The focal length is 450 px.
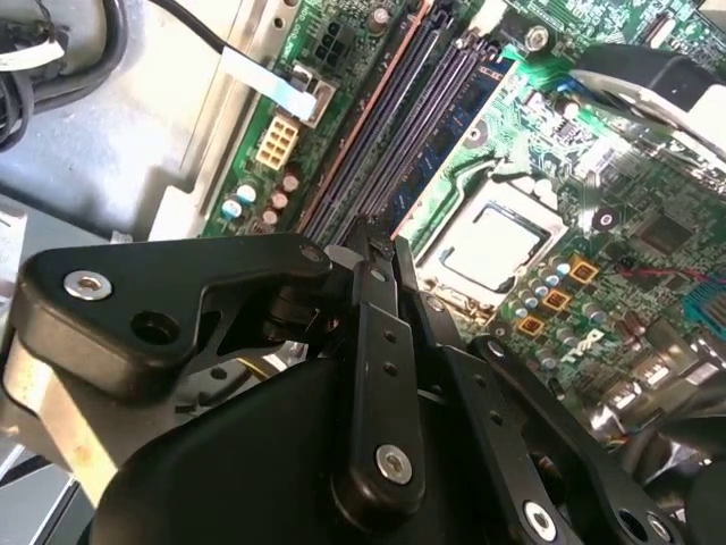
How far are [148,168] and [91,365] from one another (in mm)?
165

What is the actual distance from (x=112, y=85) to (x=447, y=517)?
0.668 ft

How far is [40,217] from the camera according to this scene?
0.202m

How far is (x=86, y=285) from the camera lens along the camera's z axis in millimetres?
69

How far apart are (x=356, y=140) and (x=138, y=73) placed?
0.096m

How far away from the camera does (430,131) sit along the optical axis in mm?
177

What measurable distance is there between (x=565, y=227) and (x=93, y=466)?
19.4 centimetres

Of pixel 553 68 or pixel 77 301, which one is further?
pixel 553 68

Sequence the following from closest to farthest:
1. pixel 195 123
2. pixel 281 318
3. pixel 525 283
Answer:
1. pixel 281 318
2. pixel 195 123
3. pixel 525 283

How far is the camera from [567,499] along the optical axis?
8.7 cm

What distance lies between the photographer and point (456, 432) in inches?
3.23

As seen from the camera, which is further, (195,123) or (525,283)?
(525,283)

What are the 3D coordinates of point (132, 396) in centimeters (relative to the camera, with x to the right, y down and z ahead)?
(-3.4, 1.8, 6.6)

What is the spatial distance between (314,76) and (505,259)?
11.5 cm

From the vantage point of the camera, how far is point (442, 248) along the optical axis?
0.205 meters

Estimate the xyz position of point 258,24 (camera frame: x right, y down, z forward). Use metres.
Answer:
(-0.040, -0.096, 0.173)

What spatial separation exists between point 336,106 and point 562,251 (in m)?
0.122

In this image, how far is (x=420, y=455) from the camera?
6.7cm

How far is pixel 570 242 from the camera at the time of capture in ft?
0.678

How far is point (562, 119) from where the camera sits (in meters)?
0.178

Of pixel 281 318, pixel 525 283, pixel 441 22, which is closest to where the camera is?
pixel 281 318

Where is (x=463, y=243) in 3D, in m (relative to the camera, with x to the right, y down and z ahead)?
(0.046, -0.013, 0.203)
